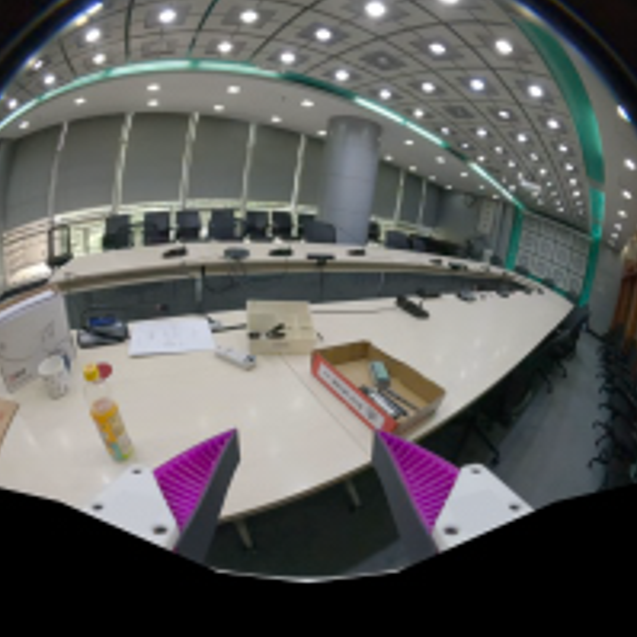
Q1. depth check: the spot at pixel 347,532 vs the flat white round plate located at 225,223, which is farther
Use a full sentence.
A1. I can't tell, because I don't see any flat white round plate.

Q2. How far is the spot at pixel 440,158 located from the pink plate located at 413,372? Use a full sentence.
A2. I don't see the pink plate anywhere in the frame.

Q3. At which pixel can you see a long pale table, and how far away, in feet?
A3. 270,414, 2.1ft

